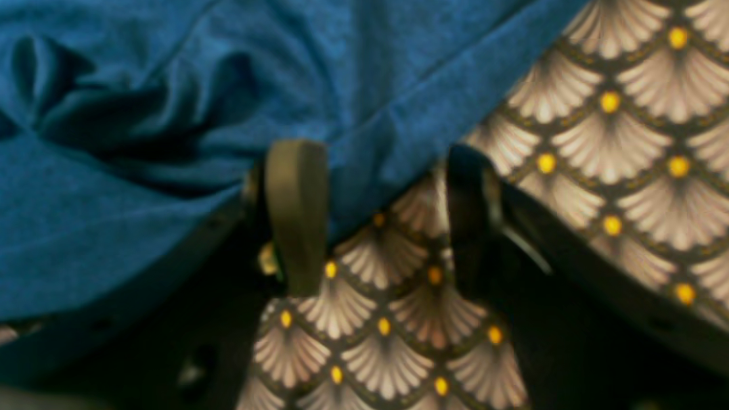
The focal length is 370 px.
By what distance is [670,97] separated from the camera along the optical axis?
4.38 inches

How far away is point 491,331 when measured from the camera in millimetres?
128

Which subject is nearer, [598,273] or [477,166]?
[598,273]

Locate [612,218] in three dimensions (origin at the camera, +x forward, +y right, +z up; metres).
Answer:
(0.117, 0.082, -0.005)

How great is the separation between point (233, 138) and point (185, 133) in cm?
2.0

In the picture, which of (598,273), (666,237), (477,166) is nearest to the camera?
(598,273)

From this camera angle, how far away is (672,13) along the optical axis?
110 mm

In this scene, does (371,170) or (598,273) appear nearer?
(598,273)

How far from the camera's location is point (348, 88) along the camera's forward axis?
132 millimetres

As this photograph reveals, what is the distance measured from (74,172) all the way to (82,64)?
0.045 m

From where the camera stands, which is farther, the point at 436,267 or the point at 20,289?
the point at 20,289

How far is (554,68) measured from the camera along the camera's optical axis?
0.391 feet

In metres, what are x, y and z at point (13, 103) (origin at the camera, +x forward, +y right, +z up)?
(0.157, -0.144, 0.042)

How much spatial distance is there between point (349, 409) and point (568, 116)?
0.130 metres

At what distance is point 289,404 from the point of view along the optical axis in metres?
0.147

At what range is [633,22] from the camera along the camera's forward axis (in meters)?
0.113

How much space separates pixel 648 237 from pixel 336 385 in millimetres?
120

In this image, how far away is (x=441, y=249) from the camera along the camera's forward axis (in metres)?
0.131

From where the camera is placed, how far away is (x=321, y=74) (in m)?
0.135

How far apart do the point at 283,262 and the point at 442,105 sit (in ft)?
0.241

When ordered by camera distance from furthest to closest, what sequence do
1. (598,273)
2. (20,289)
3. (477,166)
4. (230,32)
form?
(20,289) > (230,32) > (477,166) > (598,273)

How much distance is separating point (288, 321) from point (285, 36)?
0.353ft

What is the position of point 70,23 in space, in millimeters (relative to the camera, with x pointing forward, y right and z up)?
(157, -121, 75)
